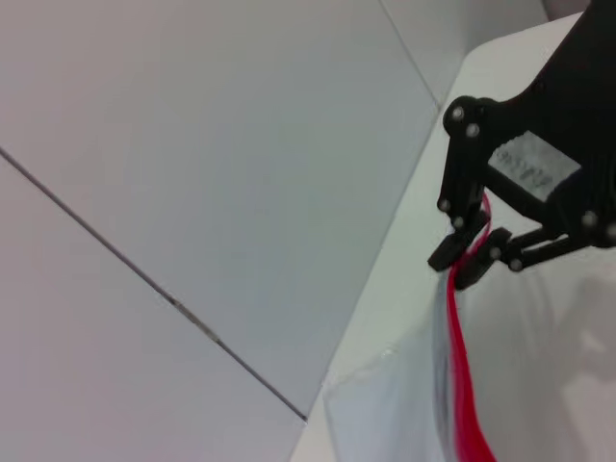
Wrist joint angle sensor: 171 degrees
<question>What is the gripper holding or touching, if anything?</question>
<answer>The gripper is pinching a thin, pale, flexible item with a bright pinkish-red edge.</answer>
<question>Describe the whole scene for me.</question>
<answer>A black robot gripper reaches in from the right and pinches a thin, pale, flexible item with a pinkish-red edge above a white surface. Large pale grey or white panels with dark seams fill the left side, and the view is tilted.</answer>
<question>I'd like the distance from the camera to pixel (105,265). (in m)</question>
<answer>0.377</answer>
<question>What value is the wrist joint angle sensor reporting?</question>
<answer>The wrist joint angle sensor reports 171 degrees.</answer>
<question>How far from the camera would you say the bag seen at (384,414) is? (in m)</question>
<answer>0.453</answer>
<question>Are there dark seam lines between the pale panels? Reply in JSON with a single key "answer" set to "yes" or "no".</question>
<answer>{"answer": "yes"}</answer>
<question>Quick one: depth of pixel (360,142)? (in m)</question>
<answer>0.585</answer>
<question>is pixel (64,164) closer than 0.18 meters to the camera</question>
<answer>no</answer>
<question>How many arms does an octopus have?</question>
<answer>Eight arms</answer>
